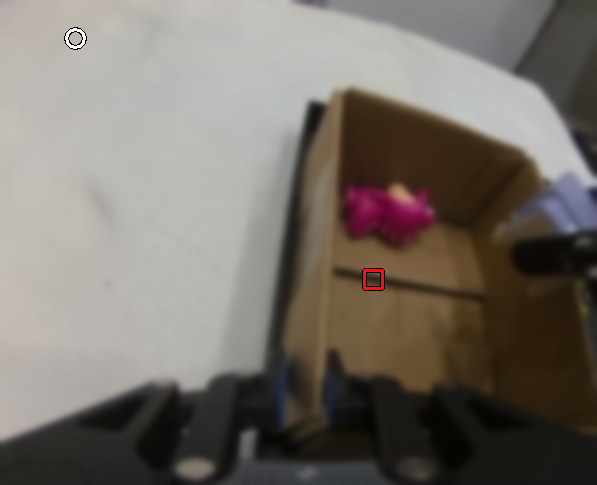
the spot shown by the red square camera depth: 26.5cm
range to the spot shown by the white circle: 41.1cm
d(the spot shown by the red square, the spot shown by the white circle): 50.8cm
